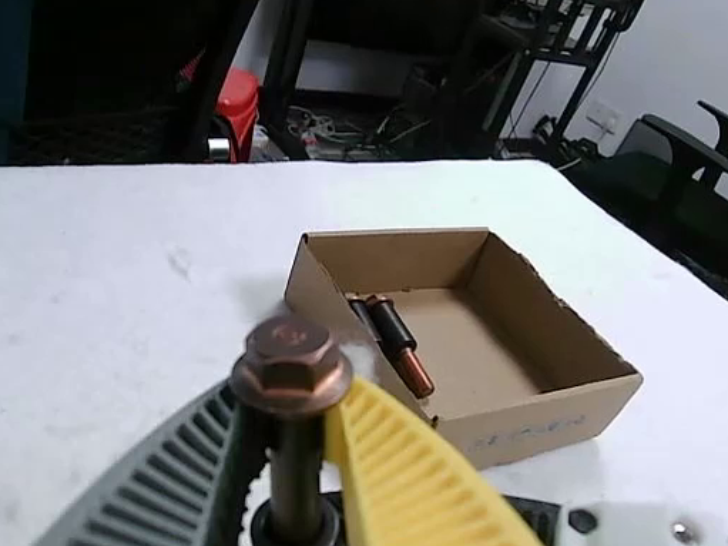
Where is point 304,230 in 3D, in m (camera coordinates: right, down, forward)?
(-0.045, -0.032, 0.481)

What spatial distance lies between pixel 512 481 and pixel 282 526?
243 millimetres

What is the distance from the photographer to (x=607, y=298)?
0.543m

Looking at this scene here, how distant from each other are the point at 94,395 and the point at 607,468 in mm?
278

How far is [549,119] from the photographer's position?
11.154 ft

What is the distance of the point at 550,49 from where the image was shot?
7.806 ft

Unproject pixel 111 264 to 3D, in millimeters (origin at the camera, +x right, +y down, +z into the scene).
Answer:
(-152, -5, 380)

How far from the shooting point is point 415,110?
125.57 inches

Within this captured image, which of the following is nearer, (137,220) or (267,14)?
(137,220)

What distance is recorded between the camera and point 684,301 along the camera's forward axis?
0.583 meters

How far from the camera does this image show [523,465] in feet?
1.145

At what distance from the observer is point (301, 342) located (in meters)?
0.116

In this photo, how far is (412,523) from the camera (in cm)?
8.9

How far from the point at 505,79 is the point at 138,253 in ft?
8.708

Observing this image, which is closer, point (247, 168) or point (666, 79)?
point (247, 168)

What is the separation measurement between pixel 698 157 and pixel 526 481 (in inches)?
62.89

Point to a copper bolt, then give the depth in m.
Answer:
(289, 361), 0.112 m

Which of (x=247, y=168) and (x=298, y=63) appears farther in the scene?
(x=298, y=63)
